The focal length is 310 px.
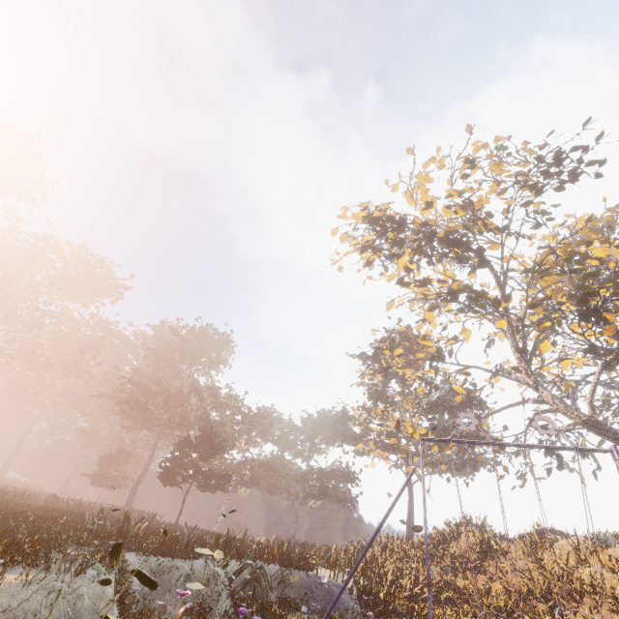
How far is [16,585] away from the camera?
5.00 meters

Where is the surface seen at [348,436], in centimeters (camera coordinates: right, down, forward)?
(542, 1759, 4281)

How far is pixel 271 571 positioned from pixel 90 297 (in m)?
57.5

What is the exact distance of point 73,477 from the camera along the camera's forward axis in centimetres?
5388

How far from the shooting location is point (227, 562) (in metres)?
12.2

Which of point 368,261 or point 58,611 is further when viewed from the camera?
point 368,261

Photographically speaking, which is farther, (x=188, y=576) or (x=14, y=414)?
(x=14, y=414)

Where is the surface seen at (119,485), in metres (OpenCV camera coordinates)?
(-26.40, 24.39, 43.00)

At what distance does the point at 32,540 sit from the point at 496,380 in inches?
1321

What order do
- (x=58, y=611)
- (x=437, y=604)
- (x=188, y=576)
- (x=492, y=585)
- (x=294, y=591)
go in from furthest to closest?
(x=492, y=585), (x=437, y=604), (x=294, y=591), (x=188, y=576), (x=58, y=611)

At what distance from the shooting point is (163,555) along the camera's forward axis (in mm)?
11062

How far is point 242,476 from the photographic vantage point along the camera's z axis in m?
53.4

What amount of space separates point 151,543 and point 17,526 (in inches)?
178

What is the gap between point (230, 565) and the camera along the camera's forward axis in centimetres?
1277

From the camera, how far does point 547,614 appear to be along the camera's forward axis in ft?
45.8

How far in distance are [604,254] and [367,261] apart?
19.9 m

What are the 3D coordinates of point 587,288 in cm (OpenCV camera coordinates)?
(1509, -113, 1680)

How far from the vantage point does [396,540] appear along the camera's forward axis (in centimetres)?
2638

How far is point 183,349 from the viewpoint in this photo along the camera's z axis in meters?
47.8

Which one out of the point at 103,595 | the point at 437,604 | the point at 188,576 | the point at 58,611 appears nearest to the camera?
the point at 58,611

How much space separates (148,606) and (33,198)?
61.4 meters

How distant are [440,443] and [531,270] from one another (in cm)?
1391

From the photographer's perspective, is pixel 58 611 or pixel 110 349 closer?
pixel 58 611
